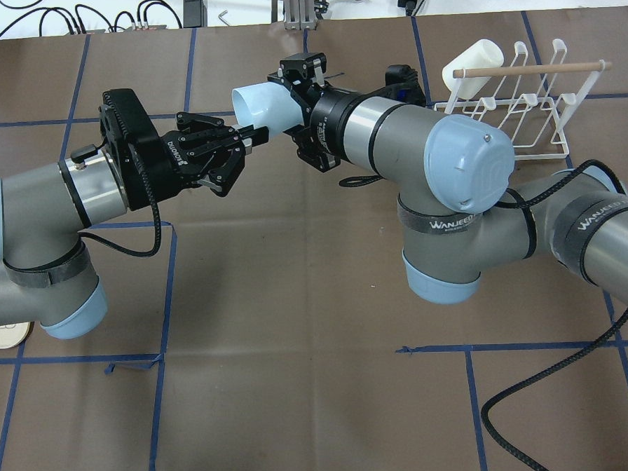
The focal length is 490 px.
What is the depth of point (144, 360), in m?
0.795
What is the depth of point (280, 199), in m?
0.904
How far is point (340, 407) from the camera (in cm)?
74.7
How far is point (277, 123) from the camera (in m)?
0.609
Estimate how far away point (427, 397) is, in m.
0.748
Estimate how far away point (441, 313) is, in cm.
80.1
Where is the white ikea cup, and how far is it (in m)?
(481, 53), 0.817 m
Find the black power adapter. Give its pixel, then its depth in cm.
(195, 11), 120.2 cm
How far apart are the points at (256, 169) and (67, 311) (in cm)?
48.0
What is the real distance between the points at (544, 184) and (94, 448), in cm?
71.9
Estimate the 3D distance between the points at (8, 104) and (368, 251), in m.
0.815
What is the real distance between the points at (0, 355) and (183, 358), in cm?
30.8
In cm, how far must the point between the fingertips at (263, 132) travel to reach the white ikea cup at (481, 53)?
44.3
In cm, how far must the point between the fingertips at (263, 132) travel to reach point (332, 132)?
12.5
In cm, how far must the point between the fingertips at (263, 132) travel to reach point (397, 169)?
21.7
